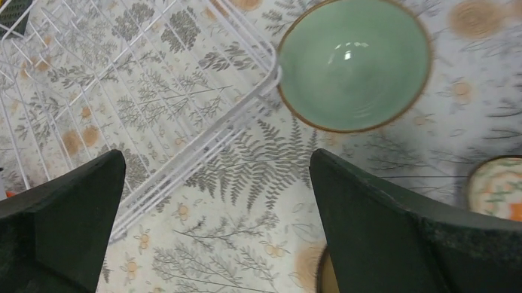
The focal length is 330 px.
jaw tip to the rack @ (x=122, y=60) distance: 35 centimetres
